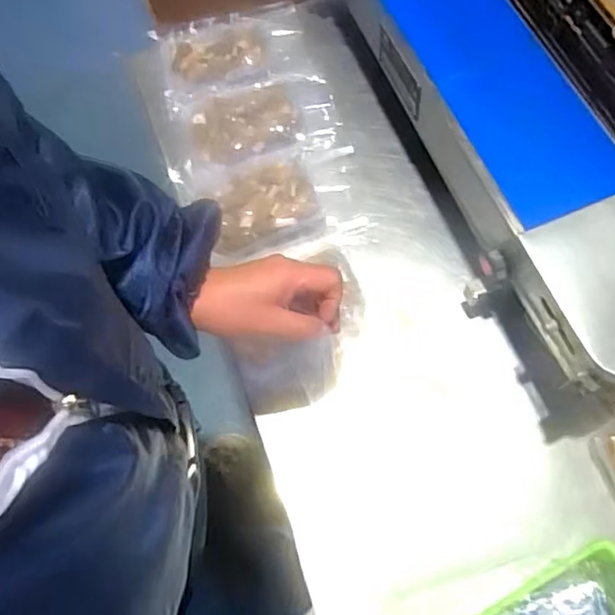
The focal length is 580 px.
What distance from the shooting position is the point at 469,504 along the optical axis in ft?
2.07

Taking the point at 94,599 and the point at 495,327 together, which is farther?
the point at 495,327

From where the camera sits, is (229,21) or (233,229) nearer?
(233,229)

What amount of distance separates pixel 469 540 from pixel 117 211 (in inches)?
18.26

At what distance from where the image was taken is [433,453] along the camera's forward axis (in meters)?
0.67

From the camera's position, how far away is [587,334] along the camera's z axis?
509mm

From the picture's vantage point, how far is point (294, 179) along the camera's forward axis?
73.8 centimetres

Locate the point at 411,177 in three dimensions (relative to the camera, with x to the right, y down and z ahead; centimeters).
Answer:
(14.1, -17.7, 75.7)

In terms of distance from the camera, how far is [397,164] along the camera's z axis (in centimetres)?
76.6

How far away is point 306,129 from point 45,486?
0.62 metres

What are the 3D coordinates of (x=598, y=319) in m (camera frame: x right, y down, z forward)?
(0.265, 0.009, 0.511)

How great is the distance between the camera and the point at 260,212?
717 millimetres

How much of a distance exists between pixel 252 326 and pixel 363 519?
0.28m

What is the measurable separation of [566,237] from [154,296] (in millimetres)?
376

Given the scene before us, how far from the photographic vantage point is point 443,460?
65.9cm

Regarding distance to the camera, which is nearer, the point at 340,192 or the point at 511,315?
the point at 511,315

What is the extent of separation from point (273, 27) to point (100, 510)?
752 mm

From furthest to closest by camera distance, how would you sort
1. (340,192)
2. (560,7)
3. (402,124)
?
(402,124), (340,192), (560,7)

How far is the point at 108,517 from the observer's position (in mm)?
252

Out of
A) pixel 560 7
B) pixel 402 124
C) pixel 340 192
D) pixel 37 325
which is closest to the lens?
pixel 37 325

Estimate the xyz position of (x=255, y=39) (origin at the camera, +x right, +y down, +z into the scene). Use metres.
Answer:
(-0.074, -0.392, 0.819)

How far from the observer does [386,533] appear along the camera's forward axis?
0.63 m
